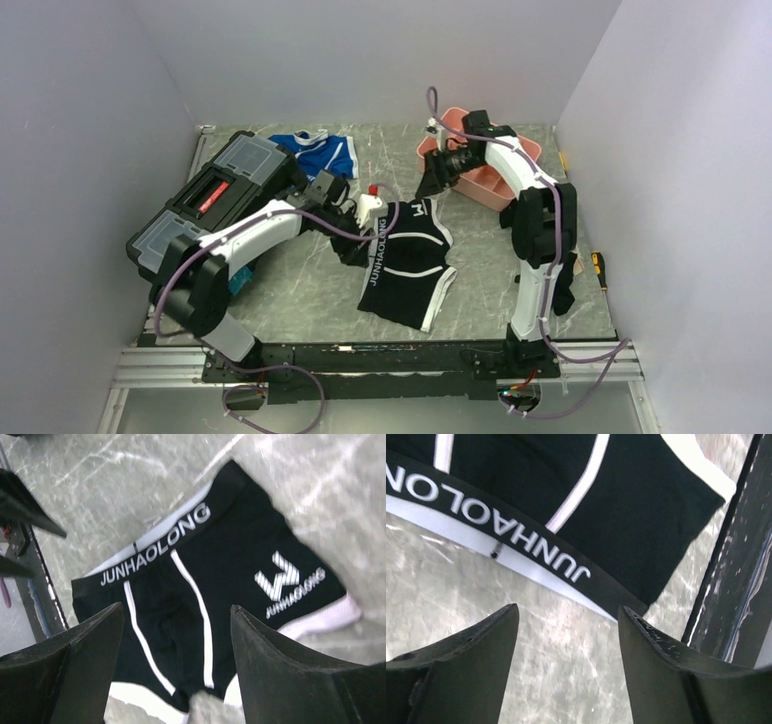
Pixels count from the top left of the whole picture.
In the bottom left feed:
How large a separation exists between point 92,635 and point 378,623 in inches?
8.07

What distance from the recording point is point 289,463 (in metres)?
0.226

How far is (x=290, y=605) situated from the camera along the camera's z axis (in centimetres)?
22.4

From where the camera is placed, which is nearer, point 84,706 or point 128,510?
point 84,706

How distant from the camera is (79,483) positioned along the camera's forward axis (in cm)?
39.9

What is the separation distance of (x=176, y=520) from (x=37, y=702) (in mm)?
253

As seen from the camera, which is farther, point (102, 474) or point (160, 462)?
point (102, 474)

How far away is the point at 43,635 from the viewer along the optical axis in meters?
0.494

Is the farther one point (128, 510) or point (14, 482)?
point (128, 510)

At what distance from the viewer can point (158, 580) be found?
12.18 inches

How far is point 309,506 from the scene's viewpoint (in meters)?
0.221

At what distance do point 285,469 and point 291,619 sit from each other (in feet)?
0.425

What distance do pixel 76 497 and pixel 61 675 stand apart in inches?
15.62

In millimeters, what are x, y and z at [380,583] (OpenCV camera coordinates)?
(139, 3, 197)

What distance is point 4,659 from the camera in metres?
0.073

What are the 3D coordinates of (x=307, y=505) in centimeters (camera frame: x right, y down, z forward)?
(9.6, -6.1, 22.1)

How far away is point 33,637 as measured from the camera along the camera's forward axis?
1.713 ft

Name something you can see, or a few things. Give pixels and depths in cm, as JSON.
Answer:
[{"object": "underwear", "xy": [227, 567], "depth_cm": 25.9}]
